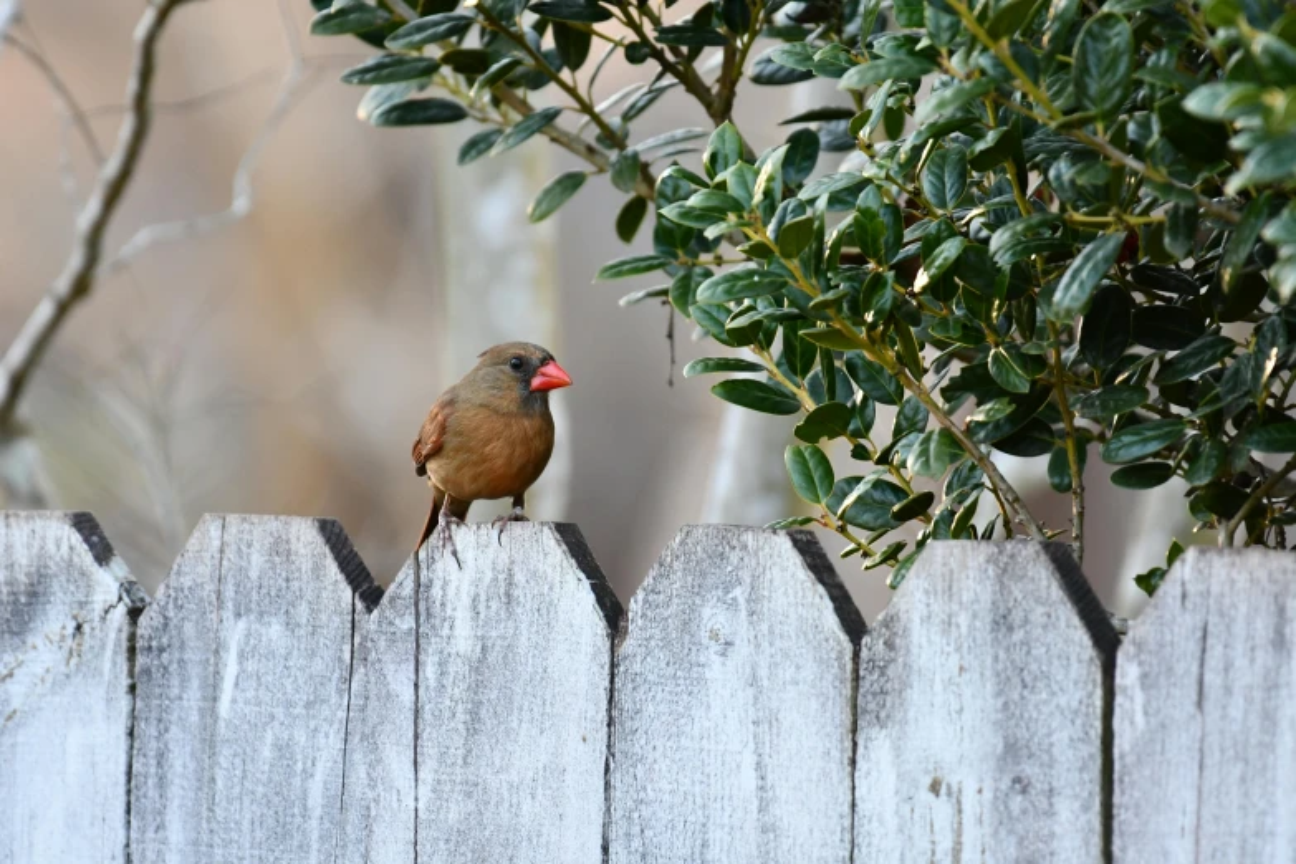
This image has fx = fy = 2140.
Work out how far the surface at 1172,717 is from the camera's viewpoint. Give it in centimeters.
About 101.9 centimetres from the camera.
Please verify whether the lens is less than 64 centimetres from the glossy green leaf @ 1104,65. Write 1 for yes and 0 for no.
0
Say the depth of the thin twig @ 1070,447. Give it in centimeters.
The thin twig @ 1070,447 sits about 112.2 centimetres away.
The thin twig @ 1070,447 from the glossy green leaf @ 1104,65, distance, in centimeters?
It comes to 22.0 centimetres.
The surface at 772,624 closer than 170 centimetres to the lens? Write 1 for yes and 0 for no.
1
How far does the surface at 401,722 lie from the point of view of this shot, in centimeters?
About 123.7 centimetres.
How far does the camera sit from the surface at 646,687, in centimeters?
Depth: 116.2 centimetres.
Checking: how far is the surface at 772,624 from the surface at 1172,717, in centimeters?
Approximately 21.6 centimetres.
